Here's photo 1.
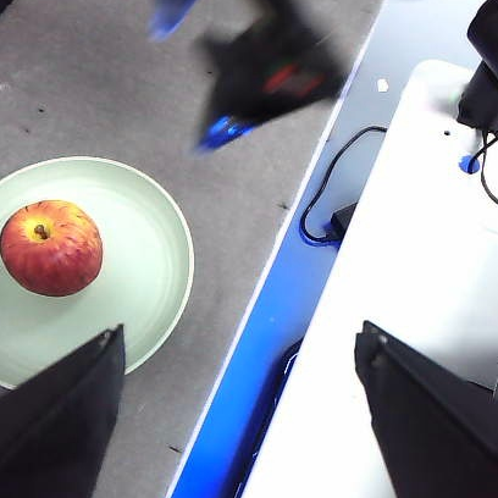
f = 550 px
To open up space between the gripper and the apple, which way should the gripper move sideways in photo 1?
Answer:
right
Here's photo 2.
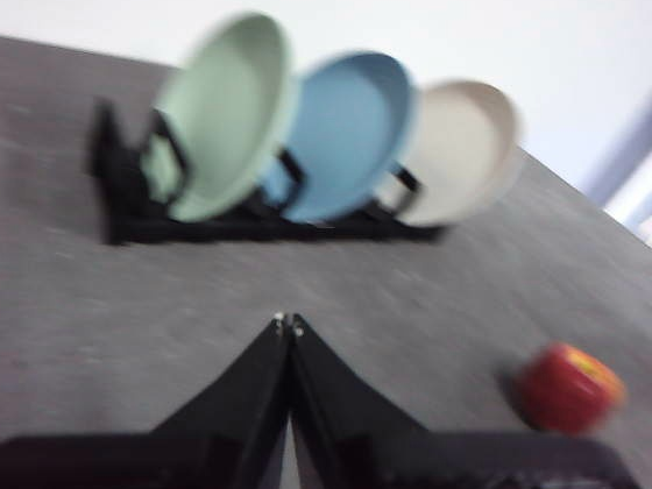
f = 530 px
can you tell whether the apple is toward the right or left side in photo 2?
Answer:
right
